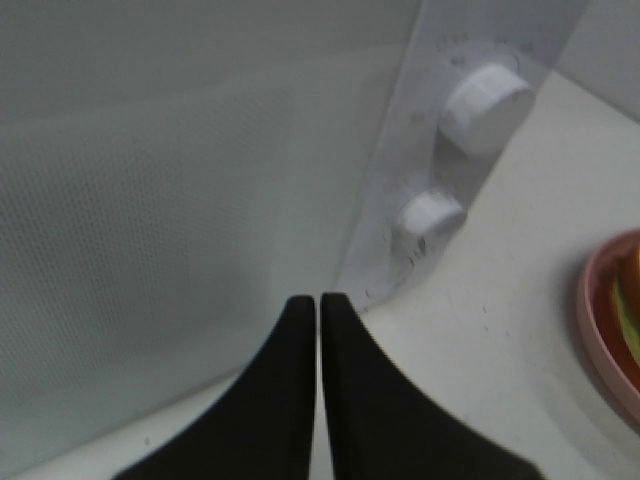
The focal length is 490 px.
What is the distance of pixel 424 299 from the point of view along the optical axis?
36.1cm

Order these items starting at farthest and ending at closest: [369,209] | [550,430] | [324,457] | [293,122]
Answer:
[550,430] → [324,457] → [369,209] → [293,122]

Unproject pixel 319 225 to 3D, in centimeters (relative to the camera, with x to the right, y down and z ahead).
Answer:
(0.1, 0.3, 21.6)

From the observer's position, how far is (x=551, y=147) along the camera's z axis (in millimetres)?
524

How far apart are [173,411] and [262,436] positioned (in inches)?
9.50

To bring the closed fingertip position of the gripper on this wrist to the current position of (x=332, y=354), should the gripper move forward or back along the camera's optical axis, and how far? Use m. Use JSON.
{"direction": "back", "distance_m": 0.029}

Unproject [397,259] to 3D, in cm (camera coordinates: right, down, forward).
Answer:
(4.7, 2.5, 29.5)

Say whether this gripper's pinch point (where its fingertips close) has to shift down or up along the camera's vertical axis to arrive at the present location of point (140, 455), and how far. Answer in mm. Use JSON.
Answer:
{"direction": "down", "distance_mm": 95}

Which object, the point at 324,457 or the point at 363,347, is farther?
the point at 324,457

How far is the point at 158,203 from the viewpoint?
156 mm

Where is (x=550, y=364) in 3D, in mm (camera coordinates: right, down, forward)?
(157, 99, 336)

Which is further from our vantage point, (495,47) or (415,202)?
(415,202)

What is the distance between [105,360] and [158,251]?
0.203ft

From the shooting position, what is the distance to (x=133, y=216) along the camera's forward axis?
0.15m

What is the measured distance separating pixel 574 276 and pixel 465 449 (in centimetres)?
38.4

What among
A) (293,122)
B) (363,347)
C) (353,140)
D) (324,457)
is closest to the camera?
(363,347)

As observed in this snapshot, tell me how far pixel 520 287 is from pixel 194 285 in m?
0.28

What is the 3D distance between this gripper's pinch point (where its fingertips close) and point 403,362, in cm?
22.0

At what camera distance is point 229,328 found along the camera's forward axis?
0.776 feet

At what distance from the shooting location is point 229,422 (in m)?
0.07

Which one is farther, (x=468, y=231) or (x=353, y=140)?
(x=468, y=231)

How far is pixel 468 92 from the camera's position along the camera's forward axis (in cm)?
19.9

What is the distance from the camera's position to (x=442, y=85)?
0.632 ft

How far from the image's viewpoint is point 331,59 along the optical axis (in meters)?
0.15

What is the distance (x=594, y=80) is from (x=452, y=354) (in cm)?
46.5

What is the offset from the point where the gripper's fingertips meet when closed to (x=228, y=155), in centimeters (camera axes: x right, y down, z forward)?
(-2.9, -5.2, 3.7)

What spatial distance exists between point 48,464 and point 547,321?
32.6cm
